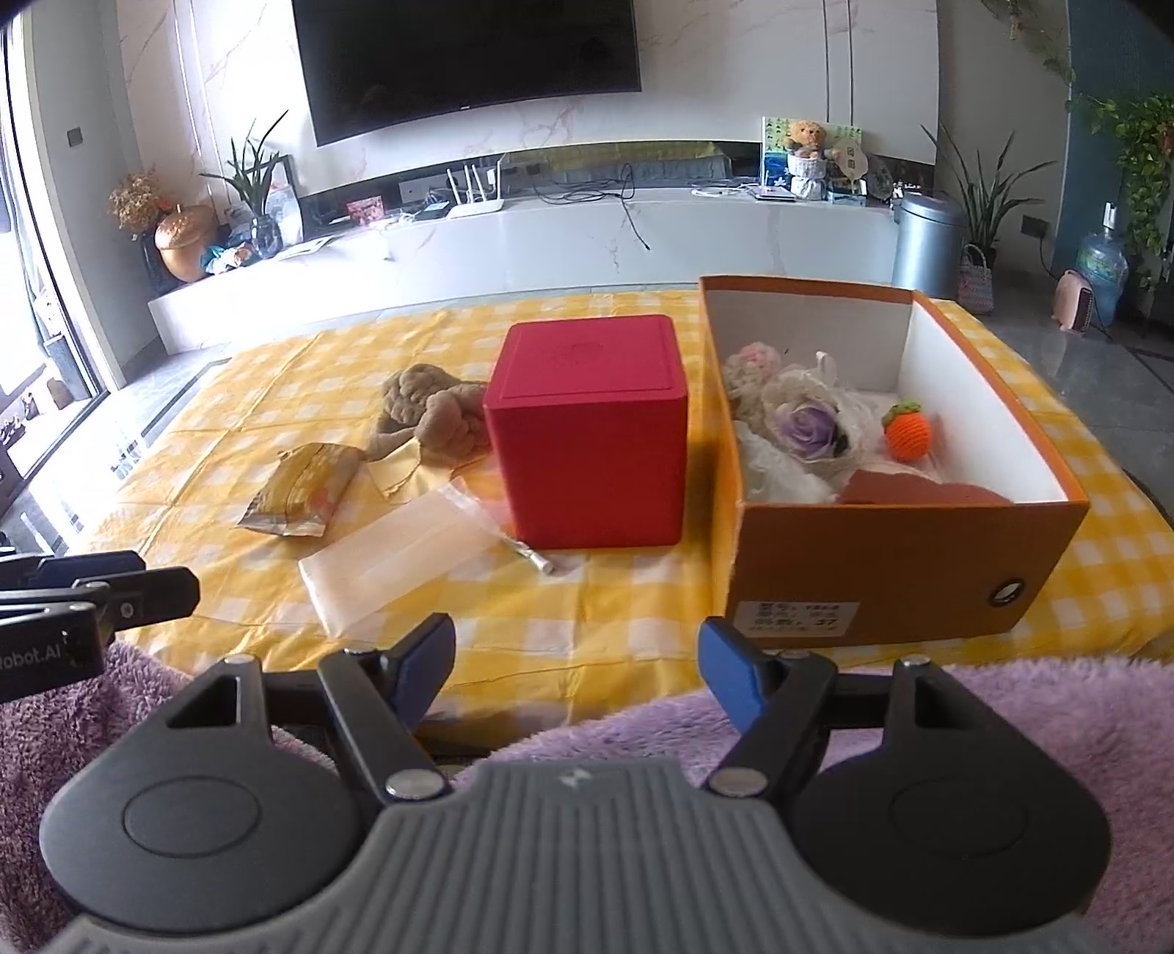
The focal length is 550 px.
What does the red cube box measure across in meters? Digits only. 0.118
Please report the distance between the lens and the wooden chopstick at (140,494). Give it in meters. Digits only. not in this picture
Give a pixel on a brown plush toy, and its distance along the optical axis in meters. (425,411), 0.471 m
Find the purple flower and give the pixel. (810,425)
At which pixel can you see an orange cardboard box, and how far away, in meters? (881,572), 0.251 m
